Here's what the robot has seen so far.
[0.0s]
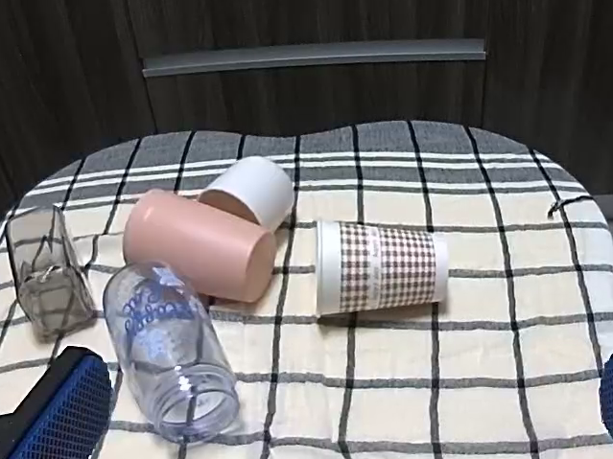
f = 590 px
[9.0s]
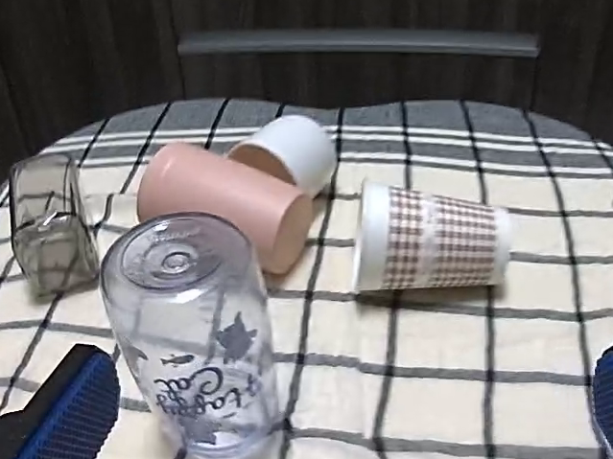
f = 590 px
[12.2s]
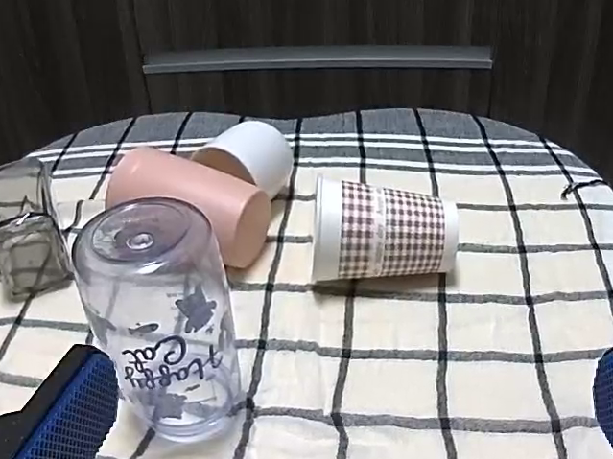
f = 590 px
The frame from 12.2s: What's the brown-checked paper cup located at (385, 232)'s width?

6.0 cm

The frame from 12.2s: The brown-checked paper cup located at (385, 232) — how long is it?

9.5 cm

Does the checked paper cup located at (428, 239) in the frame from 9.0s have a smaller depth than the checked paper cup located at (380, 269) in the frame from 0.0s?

yes

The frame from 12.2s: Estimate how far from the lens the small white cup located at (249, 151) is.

44.2 cm

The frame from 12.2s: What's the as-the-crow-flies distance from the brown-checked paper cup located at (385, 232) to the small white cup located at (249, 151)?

13.2 cm

